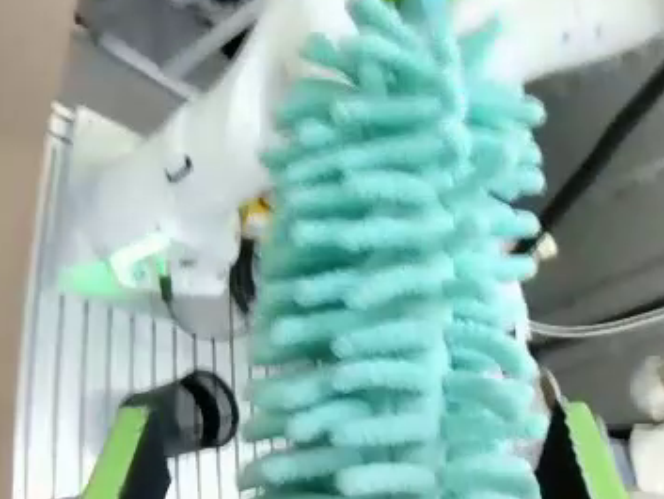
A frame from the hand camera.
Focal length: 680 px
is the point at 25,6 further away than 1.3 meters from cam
Nope
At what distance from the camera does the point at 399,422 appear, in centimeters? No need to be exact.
About 14 centimeters.
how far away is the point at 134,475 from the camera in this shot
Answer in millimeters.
That's 117 millimeters.
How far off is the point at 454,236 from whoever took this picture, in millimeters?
Its depth is about 157 millimeters.
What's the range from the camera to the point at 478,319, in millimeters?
That's 156 millimeters.
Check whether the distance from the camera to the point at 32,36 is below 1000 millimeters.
Yep
